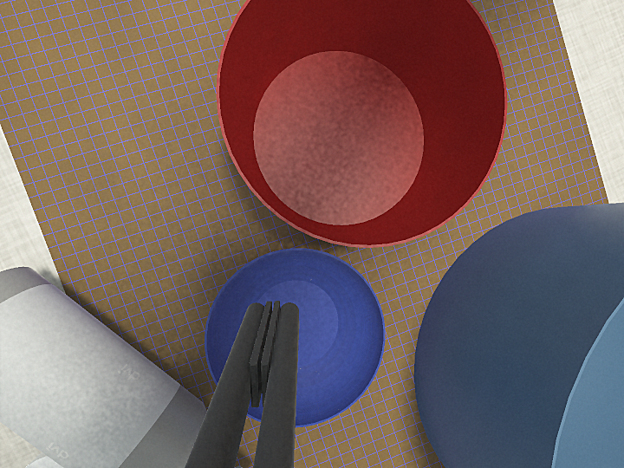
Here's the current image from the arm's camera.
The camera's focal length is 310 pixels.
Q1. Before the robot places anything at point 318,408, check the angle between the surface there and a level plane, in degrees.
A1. 66

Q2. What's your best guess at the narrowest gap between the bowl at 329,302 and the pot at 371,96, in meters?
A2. 0.010

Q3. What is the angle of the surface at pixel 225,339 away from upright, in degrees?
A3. 45

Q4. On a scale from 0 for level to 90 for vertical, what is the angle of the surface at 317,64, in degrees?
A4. 0

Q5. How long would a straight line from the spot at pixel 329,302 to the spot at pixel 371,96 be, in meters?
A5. 0.143

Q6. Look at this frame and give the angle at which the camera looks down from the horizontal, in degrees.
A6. 84

